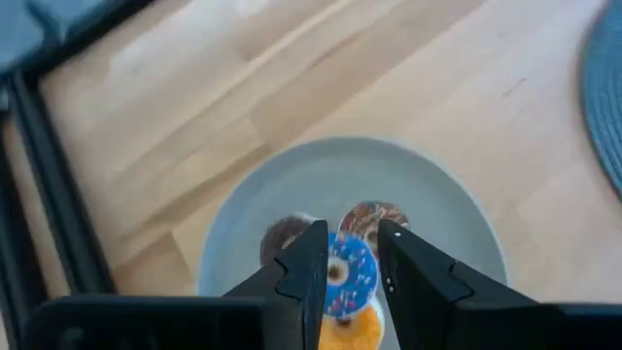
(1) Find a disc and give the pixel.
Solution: (606,97)
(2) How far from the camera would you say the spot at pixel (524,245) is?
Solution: about 8.2 in
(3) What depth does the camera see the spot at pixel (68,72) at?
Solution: about 12.5 in
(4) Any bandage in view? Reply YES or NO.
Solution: NO
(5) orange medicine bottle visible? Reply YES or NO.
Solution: NO
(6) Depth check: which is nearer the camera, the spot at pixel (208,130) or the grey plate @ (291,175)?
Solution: the grey plate @ (291,175)
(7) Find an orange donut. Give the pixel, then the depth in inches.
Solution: (352,333), 7.3 in
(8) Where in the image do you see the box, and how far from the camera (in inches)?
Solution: not in the image
